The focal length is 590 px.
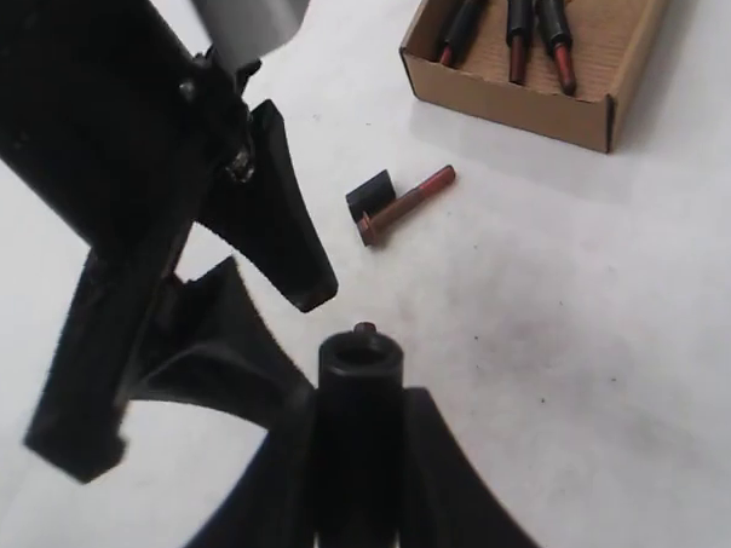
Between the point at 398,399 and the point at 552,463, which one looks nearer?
the point at 398,399

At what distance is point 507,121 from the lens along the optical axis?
36.6cm

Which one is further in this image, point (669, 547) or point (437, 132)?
point (437, 132)

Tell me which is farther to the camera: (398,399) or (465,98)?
(465,98)

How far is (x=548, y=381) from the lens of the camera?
0.295 m

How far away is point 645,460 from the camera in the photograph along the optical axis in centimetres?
26.7

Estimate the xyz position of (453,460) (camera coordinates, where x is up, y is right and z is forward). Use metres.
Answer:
(-0.028, 0.013, 0.092)

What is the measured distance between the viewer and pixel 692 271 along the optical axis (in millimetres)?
293

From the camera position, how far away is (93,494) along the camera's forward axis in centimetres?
35.7

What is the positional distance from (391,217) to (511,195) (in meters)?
0.072

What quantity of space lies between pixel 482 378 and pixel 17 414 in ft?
1.041

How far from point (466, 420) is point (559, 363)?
0.178ft

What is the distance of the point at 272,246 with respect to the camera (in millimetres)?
222

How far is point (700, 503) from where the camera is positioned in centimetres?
25.4

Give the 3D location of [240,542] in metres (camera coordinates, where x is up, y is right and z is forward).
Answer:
(-0.033, -0.016, 0.075)

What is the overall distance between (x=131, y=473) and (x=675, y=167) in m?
0.353

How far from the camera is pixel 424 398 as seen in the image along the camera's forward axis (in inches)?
4.38
